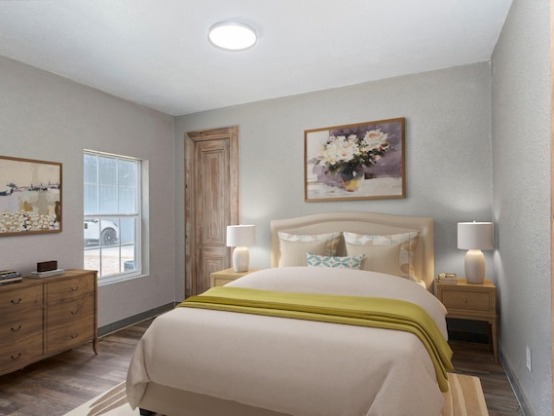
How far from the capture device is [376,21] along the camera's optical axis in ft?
8.63

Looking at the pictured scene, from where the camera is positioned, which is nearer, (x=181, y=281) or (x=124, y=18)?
(x=124, y=18)

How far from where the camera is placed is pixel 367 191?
3.79 m

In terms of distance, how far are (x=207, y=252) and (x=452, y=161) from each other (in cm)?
319

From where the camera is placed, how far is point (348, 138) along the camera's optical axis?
12.8ft

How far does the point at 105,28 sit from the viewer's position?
2729 mm

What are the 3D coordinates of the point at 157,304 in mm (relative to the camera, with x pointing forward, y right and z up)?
(4684, -1565, -1264)

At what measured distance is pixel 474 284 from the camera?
9.96ft

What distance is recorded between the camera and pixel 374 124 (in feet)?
12.4

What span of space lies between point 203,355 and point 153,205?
3.02m

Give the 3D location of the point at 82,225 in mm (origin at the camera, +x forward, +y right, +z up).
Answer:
(3774, -2036, -184)

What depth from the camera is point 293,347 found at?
187 centimetres

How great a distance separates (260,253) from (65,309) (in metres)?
2.07

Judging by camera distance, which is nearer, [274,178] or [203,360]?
[203,360]

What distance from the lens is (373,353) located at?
1.73m

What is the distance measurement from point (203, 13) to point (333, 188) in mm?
2186

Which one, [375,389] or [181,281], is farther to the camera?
[181,281]

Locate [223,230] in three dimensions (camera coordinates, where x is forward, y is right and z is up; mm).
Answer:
(4694, -703, -296)

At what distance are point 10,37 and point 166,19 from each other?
4.31 feet

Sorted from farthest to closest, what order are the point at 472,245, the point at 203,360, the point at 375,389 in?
the point at 472,245, the point at 203,360, the point at 375,389

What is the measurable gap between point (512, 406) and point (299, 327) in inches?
63.0

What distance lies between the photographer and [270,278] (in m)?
2.88

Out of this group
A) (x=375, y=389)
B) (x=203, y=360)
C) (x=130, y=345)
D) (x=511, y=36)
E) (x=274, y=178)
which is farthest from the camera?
(x=274, y=178)
